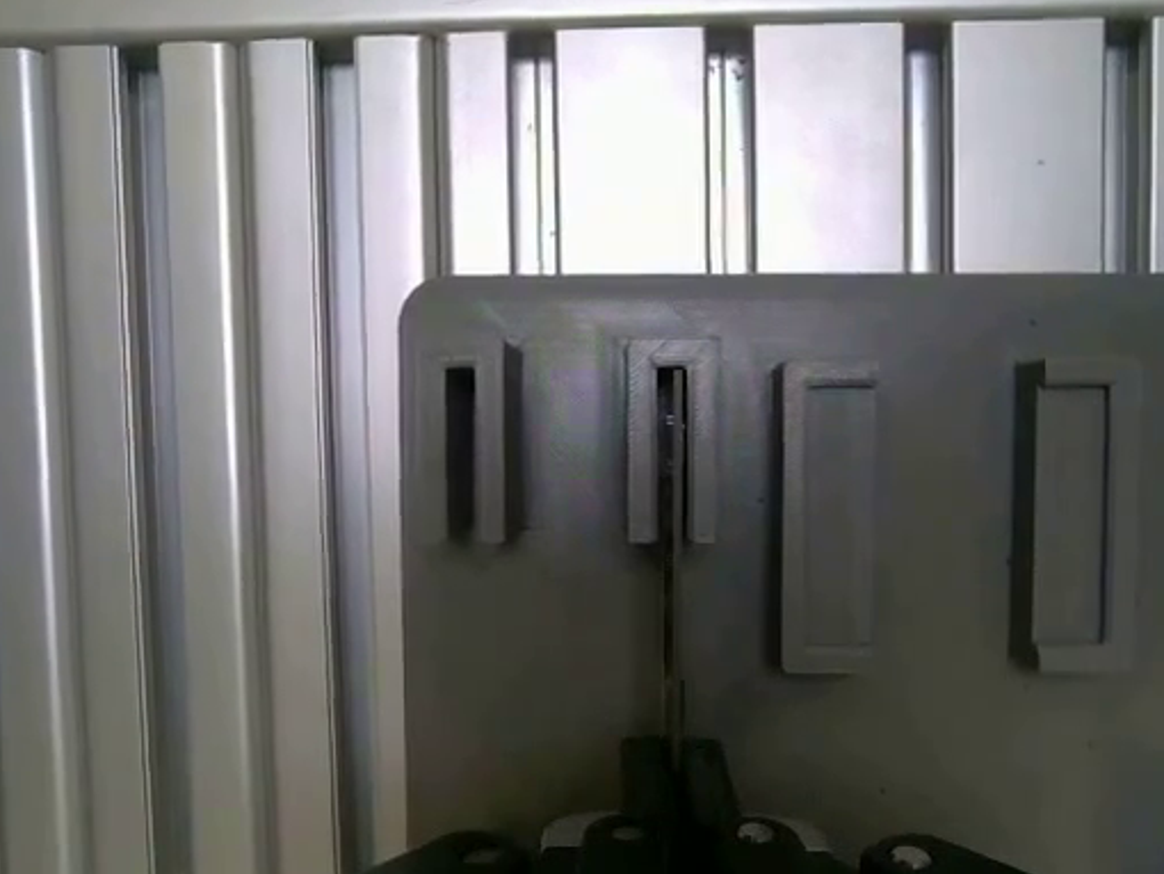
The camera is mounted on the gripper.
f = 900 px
[request] To grab the grey holder block at 1073,548 from the side while staying clear of the narrow slotted block at 829,400, approach from its left or right side, camera's view?
[reply] right
[request] Reading this photo right to left, which comes first, the grey holder block at 1073,548 or the narrow slotted block at 829,400?
[reply] the grey holder block
